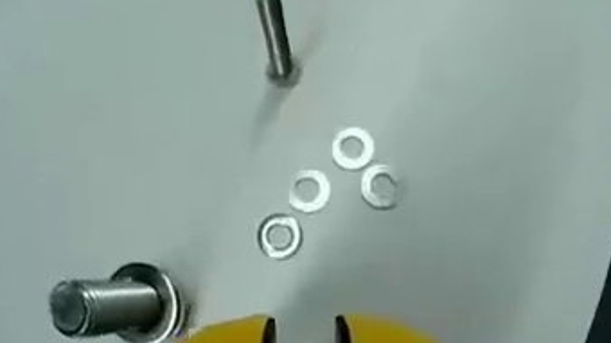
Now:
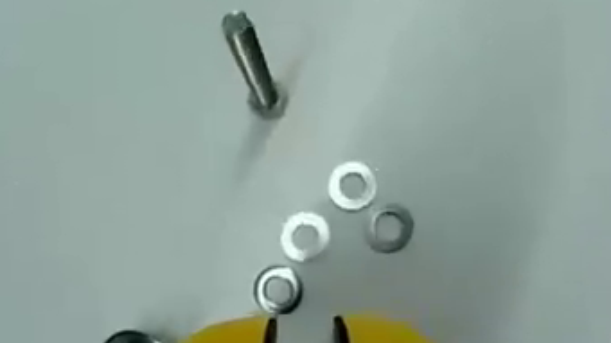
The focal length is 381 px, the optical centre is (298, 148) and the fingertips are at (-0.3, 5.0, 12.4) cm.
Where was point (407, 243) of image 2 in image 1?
[400, 203]
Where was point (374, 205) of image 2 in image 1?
[371, 166]
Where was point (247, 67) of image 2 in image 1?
[271, 33]
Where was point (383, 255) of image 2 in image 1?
[378, 212]
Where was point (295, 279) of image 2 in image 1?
[296, 227]
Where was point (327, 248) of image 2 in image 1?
[327, 202]
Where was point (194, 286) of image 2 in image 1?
[203, 229]
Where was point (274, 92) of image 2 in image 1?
[290, 63]
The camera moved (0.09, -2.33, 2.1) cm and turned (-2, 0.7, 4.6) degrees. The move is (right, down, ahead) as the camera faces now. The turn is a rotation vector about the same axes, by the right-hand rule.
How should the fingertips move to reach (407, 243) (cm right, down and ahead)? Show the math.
Match in image 1: (400, 203)
Lens distortion: small
With the camera's turn undone = (400, 203) rotated by (2, -0.7, -4.6) degrees = (398, 181)
Parallax in y = 181 − 243 = -62 px
Pixels from centre = 181 − 148 = 33 px
Depth = (focal length × move down − pixels from centre × move ahead) / parallax = (381 × (-2.33) − 33 × 2.1) / (-62) = (-887.73 − 69.3) / (-62) = -957.03 / (-62) = 15.4 cm
Right of the camera ≈ 4.6 cm
Down from the camera ≈ 4.0 cm
From the fingertips = (right, down, depth) − fingertips = (4.6, 4.0, 15.4) − (-0.3, 5.0, 12.4) = (4.9, -1.0, 3.0) cm
If I closed now, would that point be between the fingertips? no
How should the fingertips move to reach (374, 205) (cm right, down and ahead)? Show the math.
Match in image 1: (371, 166)
Lens distortion: small
With the camera's turn undone = (371, 166) rotated by (2, -0.7, -4.6) degrees = (367, 147)
Parallax in y = 147 − 205 = -58 px
Pixels from centre = 147 − 148 = -1 px
Depth = (focal length × move down − pixels from centre × move ahead) / parallax = (381 × (-2.33) − (-1) × 2.1) / (-58) = (-887.73 − (-2.1)) / (-58) = -885.63 / (-58) = 15.3 cm
Right of the camera = (x − centre x) × depth / focal length = (374 − 298) × 15.3 / 381 = 3.1 cm
Down from the camera = (y − centre y) × depth / focal length = (205 − 148) × 15.3 / 381 = 2.3 cm
From the fingertips = (right, down, depth) − fingertips = (3.1, 2.3, 15.3) − (-0.3, 5.0, 12.4) = (3.4, -2.7, 2.9) cm
If I closed now, would that point be between the fingertips? no
